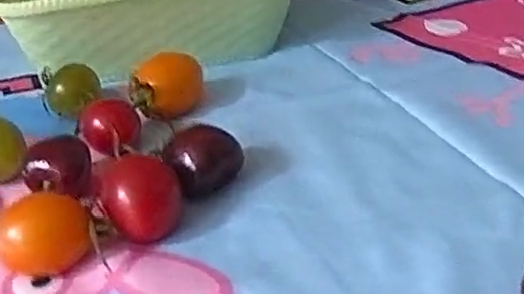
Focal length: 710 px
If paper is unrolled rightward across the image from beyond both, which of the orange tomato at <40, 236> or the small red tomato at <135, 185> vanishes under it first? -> The orange tomato.
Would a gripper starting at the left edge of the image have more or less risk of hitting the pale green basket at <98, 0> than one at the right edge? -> More.
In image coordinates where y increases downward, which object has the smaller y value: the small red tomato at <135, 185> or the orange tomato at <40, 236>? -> The small red tomato.
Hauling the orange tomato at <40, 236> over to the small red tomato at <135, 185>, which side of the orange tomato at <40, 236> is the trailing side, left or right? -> Left.
